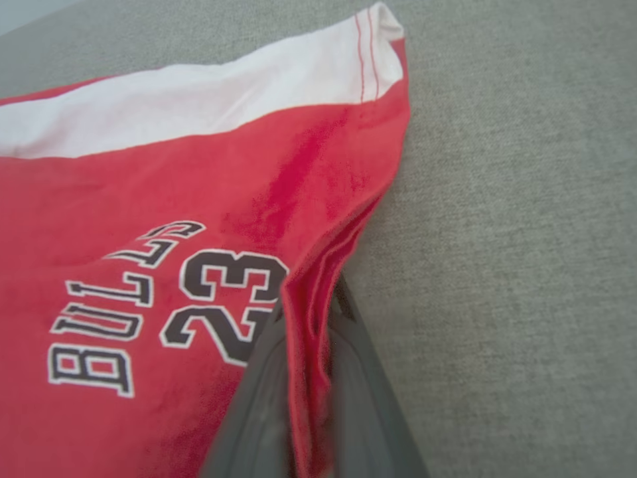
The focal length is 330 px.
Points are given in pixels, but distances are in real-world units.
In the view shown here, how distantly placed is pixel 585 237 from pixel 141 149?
0.161 metres

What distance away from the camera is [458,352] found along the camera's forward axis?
0.288 ft

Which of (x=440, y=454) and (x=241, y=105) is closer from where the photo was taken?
(x=440, y=454)

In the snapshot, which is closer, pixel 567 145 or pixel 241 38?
pixel 567 145

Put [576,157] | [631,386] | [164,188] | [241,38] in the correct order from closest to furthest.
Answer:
1. [631,386]
2. [576,157]
3. [164,188]
4. [241,38]

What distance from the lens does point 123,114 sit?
143mm

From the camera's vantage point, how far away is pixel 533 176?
4.07 inches

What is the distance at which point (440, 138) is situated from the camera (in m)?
0.117

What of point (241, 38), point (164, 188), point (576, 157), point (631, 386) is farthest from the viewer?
point (241, 38)

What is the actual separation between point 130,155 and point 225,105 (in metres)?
0.044

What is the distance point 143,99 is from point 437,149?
122 millimetres

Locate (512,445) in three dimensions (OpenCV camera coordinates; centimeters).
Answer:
(5.0, 5.3, 7.7)

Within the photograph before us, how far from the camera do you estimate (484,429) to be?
0.080m

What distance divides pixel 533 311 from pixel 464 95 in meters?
0.082

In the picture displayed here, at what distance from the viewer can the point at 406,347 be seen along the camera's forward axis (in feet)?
0.300

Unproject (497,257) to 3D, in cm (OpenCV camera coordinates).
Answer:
(5.4, 0.6, 9.6)

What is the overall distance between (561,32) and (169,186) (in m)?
0.164

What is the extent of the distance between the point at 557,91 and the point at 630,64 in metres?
0.030

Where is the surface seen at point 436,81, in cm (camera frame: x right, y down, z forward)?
(4.6, -6.1, 12.8)

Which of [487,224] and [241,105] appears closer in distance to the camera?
[487,224]

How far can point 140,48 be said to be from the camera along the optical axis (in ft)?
0.636

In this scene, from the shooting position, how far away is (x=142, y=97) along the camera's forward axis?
0.467ft

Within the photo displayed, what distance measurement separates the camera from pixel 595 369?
0.258ft
